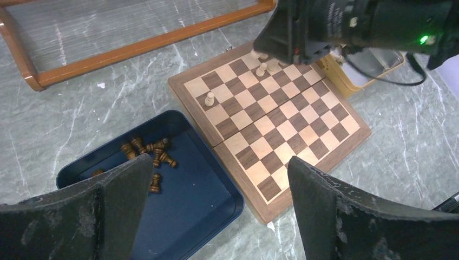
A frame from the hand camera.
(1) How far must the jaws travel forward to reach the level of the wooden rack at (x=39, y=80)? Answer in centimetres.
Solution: 19.9
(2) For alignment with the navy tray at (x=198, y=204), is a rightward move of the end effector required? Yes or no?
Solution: no
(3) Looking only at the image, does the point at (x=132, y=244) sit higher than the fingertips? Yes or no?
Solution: no
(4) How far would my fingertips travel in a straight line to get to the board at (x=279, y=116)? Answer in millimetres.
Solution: 295
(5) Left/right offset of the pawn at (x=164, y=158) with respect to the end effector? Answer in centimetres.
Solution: 9.5 to the left
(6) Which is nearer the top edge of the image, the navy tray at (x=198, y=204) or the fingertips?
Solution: the fingertips
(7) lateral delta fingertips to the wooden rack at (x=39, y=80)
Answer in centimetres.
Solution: 28.6 to the left
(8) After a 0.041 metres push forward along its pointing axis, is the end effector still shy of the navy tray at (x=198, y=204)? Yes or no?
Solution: yes
